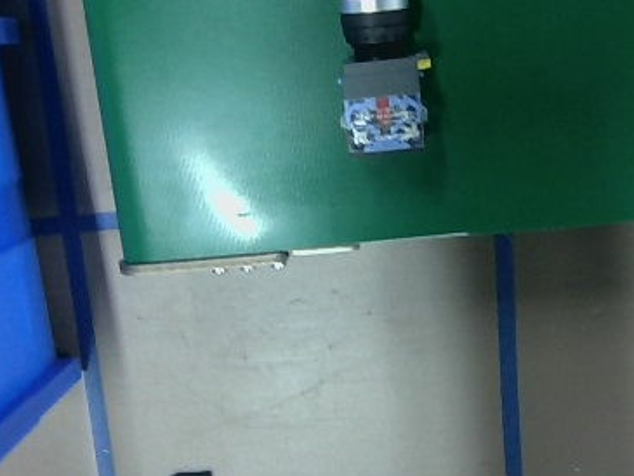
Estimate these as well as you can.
Could you check if the point at <204, 185> is closer to the camera than 60 centimetres? (Y/N)
Y.
What's the camera's distance to the point at <184, 367>?
47.9 centimetres.
what is distance of the point at <626, 268> to the camera
43.7 centimetres.
how much behind the point at <323, 52> is the point at <91, 101>
8.7 centimetres.
In this picture, how far from the camera is the point at <332, 297>?
45.9 centimetres.
